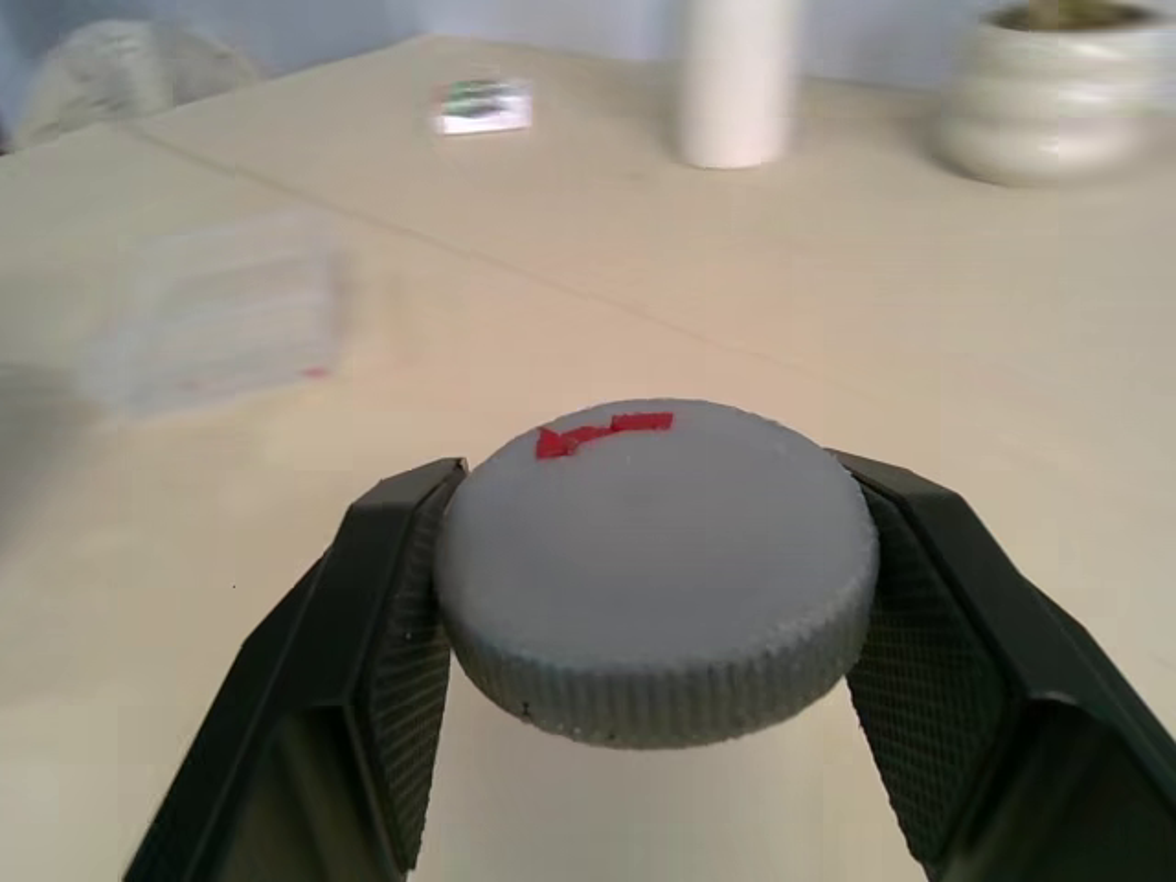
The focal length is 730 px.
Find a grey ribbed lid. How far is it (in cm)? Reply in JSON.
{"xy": [655, 587], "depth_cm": 6.9}
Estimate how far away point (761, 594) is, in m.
0.067
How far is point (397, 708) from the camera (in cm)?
6.5
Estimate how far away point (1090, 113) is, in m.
0.383
